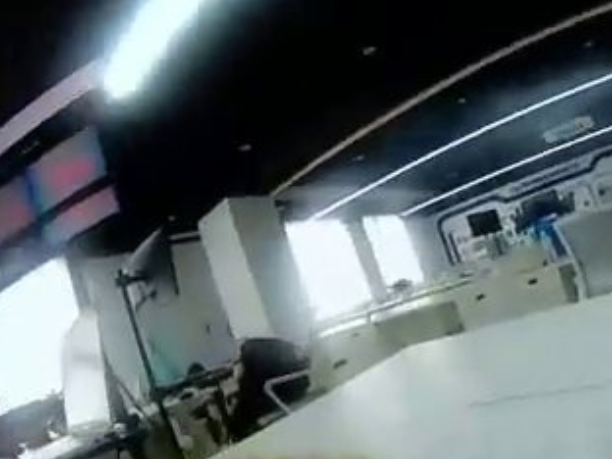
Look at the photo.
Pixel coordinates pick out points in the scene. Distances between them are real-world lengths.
distance from the spot at pixel (518,73) to the spot at pixel (354,332) is roughly 10.7 feet
The estimated depth of the spot at pixel (518,73) from the camera is 12.6 feet.
Looking at the spot at pixel (609,155) and the spot at pixel (354,332), what sits nearer the lens is the spot at pixel (354,332).
